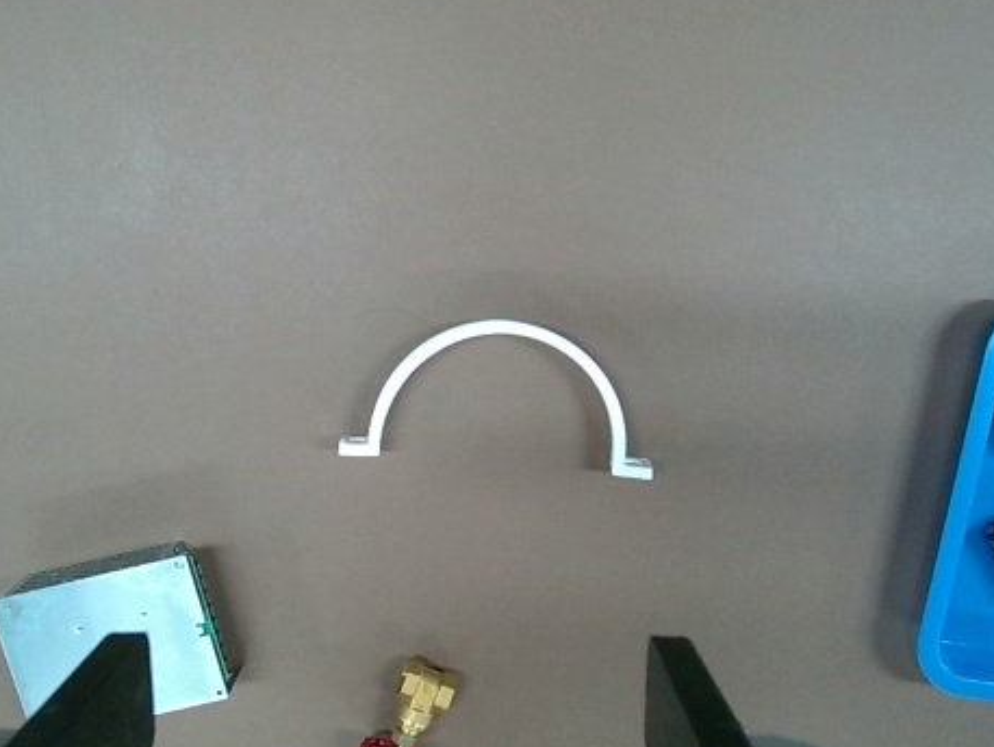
[request] How far to go forward till I'm level with the grey metal box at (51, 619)? A rough figure will do.
[reply] 347 mm
[request] How should I move, left or right, to get my gripper in line with the grey metal box?
[reply] Left
